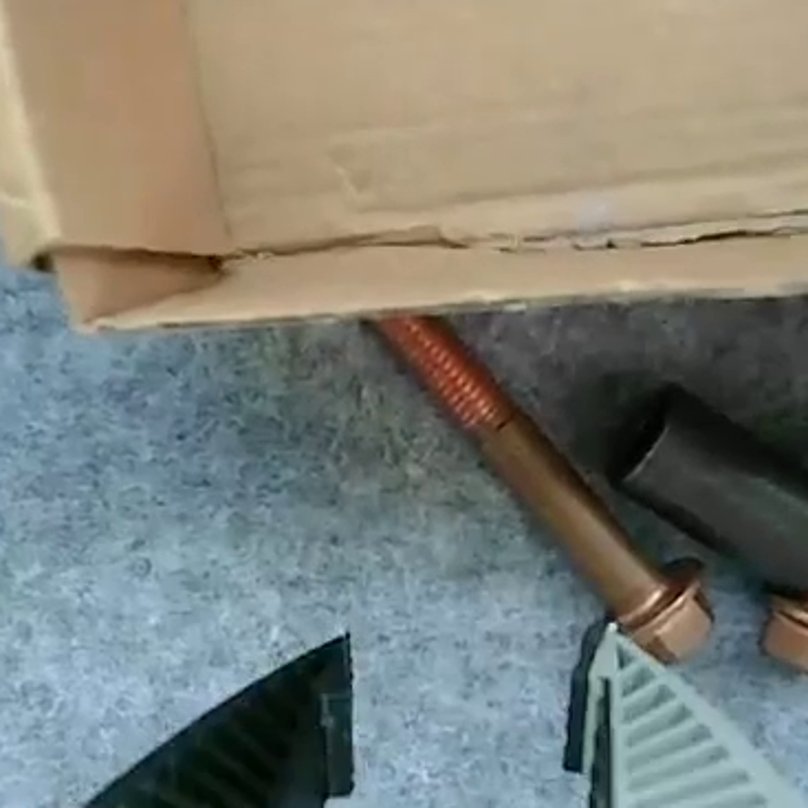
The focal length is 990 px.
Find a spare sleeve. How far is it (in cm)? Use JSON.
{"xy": [738, 492], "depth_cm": 14.1}
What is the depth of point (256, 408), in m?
0.15
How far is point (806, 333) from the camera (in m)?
0.14
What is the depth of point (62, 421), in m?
0.15
